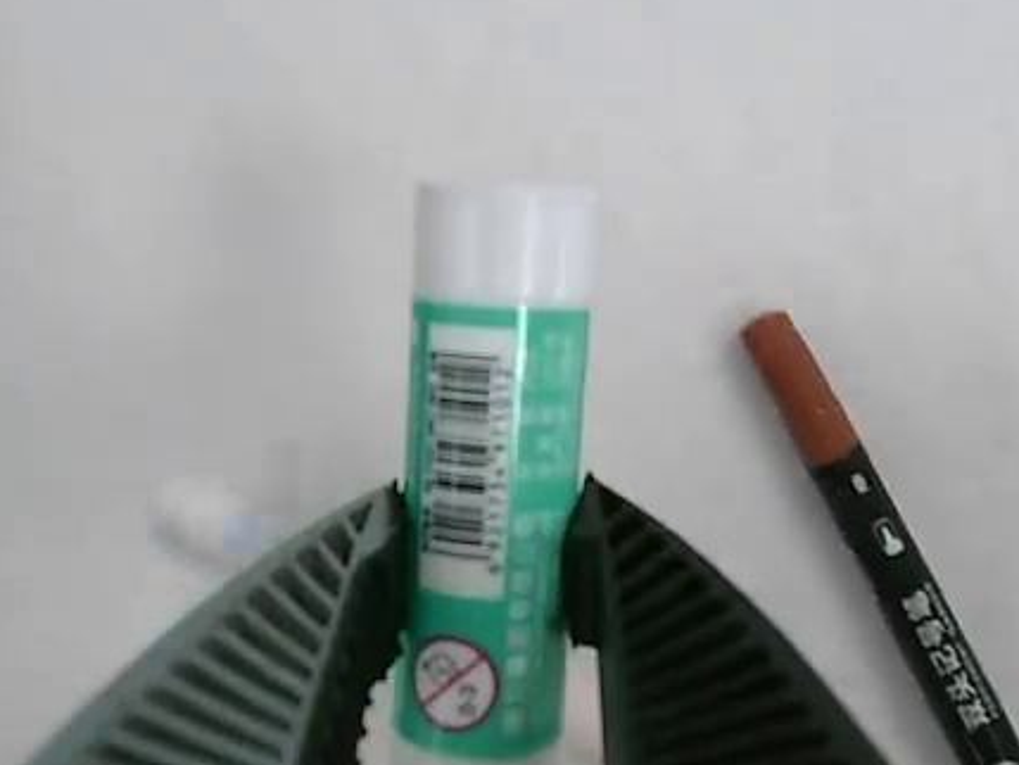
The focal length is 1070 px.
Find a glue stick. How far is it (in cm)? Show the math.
Pixel: (502, 383)
Opposite edges: (415, 537), (560, 544)
Apparent size = sqrt((560 - 415)^2 + (544 - 537)^2) = 145 px
Real size: about 1.7 cm
Depth = focal length * real size / apparent size = 1070 * 1.7 / 145 = 12.5 cm
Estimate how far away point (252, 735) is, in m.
0.091
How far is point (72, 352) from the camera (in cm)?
21.4
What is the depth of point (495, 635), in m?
0.125
